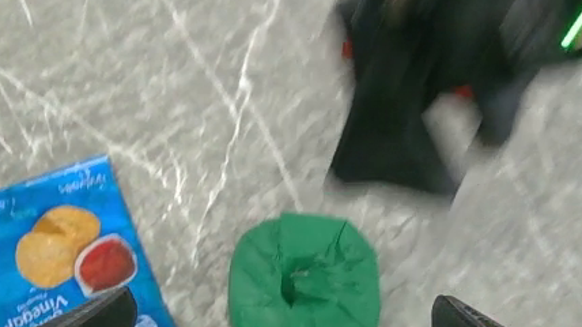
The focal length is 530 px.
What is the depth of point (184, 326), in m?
0.467
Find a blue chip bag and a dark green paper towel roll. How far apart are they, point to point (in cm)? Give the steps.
Blue chip bag: at (23, 252), depth ≈ 45.7 cm
Dark green paper towel roll: at (305, 303), depth ≈ 36.6 cm
Difference across the image ≈ 24.5 cm
Depth difference = 45.7 - 36.6 = 9.1 cm
Distance = √(difference across the image² + depth difference²) = √(24.5² + 9.1²) = 26.1 cm
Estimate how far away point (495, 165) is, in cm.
56.3
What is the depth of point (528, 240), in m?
0.530
